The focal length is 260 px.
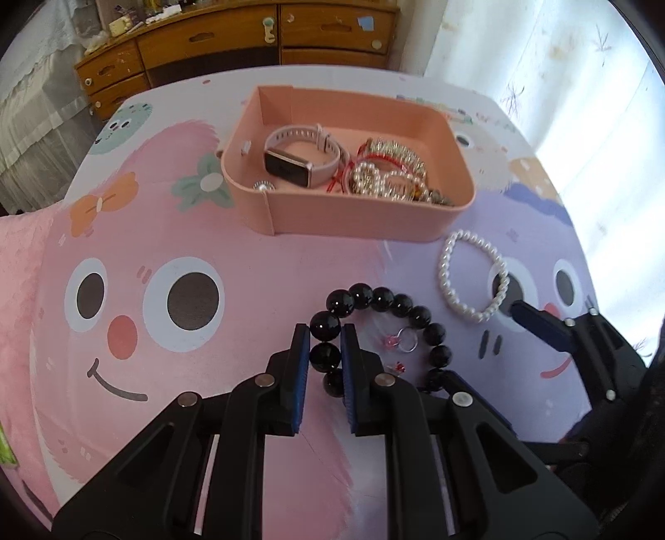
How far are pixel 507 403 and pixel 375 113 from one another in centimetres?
28.1

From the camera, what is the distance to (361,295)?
14.0 centimetres

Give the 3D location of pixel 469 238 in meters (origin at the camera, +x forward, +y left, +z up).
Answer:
(0.191, -0.122, 0.019)

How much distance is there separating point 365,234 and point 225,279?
104mm

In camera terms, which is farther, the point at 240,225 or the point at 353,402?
the point at 240,225

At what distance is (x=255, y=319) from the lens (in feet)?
0.52

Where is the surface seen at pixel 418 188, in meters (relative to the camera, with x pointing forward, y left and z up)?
(0.186, -0.073, 0.057)

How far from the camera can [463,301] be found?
0.562 ft

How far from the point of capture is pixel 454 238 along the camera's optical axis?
0.613ft

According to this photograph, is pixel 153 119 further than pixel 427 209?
Yes

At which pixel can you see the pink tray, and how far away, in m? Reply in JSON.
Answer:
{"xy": [353, 218], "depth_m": 0.162}

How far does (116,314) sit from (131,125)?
272mm

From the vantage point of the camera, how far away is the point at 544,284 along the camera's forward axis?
7.18 inches

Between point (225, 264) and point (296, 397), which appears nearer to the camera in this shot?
point (296, 397)

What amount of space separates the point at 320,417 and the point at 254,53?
0.91 meters

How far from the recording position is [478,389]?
0.473 ft

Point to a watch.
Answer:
(301,156)

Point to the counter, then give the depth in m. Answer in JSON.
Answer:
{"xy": [249, 266], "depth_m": 0.172}

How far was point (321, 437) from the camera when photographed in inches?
5.11

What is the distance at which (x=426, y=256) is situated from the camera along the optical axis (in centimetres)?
18.5
